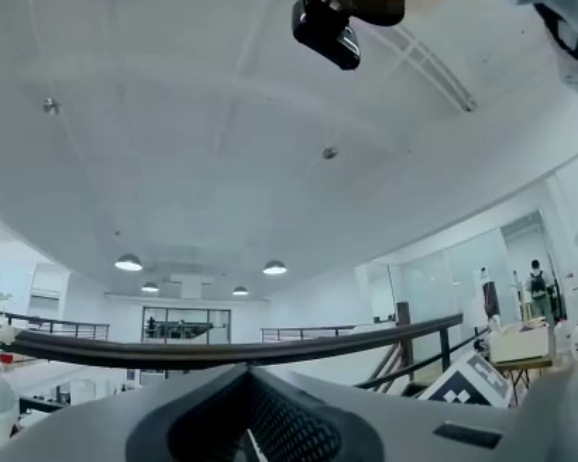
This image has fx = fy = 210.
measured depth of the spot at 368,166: 372 cm
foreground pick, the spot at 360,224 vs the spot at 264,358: the spot at 264,358
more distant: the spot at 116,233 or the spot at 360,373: the spot at 116,233
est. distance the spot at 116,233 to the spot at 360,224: 550 cm
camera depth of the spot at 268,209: 452 cm
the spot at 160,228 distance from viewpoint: 453 cm
